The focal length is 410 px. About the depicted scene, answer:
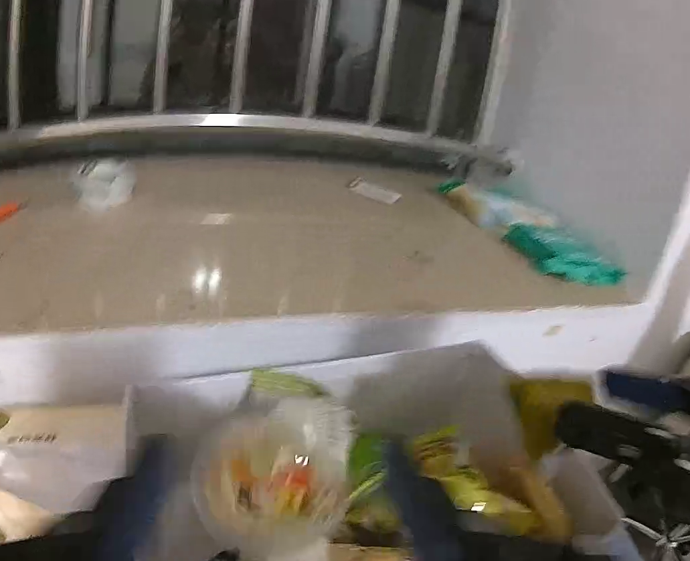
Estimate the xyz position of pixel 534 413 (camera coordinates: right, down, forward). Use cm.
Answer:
(9.4, 6.0, 17.7)

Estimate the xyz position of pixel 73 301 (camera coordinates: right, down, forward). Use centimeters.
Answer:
(-21.7, 1.2, 28.1)

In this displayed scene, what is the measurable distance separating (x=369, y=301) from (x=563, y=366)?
1.221 ft

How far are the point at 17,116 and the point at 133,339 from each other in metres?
0.521

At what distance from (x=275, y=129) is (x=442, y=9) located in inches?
17.18

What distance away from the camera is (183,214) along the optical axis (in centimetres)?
46.2

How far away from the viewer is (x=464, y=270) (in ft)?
1.583

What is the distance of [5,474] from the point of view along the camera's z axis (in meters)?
0.160

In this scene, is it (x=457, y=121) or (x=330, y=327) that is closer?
(x=330, y=327)

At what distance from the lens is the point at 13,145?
1.558 feet

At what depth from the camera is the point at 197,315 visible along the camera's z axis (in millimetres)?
300

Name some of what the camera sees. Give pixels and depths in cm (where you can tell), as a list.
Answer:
- round clear snack cup (272, 474)
- cream bag (38, 467): 17.6 cm
- white box (426, 363): 32.5 cm

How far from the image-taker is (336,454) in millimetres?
199

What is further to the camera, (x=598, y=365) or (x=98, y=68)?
(x=598, y=365)

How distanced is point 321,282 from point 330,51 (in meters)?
0.493

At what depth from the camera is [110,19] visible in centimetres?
48.6

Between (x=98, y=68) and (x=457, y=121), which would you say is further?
(x=457, y=121)

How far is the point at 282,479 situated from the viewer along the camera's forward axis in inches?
7.10
